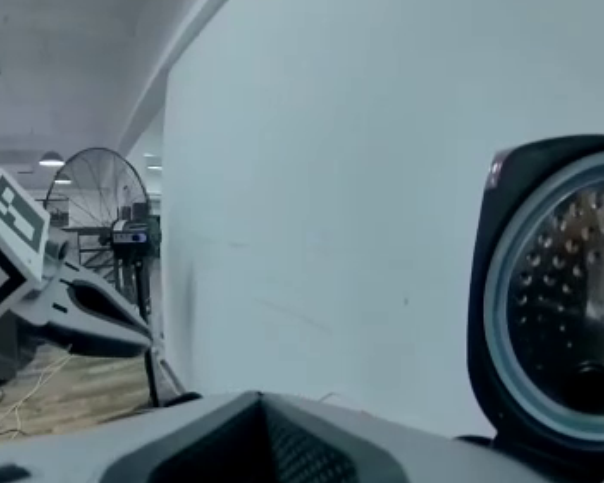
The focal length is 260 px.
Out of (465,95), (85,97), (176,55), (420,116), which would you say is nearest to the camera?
(465,95)

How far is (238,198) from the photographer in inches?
32.97

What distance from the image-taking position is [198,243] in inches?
42.62

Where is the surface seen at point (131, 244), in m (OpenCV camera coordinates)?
(-0.689, 0.002, 0.920)

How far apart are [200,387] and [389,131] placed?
4.341 ft

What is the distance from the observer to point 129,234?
0.906 meters

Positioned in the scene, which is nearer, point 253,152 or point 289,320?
point 289,320

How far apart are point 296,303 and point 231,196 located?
0.452 meters

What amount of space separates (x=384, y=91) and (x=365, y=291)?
0.391 m

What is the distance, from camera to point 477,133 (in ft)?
1.197

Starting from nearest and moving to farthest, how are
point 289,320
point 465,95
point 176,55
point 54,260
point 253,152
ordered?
point 54,260
point 465,95
point 289,320
point 253,152
point 176,55

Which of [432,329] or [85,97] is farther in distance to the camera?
[85,97]

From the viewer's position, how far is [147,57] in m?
1.817

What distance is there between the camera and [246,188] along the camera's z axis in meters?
0.805

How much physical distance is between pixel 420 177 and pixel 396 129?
103 millimetres

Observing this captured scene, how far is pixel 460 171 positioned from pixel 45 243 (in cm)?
51.7

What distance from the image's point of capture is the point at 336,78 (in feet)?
1.806

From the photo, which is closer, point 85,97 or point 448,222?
point 448,222

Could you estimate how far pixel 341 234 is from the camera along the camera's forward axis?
1.806ft

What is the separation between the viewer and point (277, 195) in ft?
2.288

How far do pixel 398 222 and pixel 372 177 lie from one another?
10.3cm

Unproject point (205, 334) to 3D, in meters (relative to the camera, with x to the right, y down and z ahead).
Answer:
(-0.422, 0.410, 1.044)

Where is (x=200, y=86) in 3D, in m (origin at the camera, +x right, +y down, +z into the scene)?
(-0.453, -0.741, 1.081)
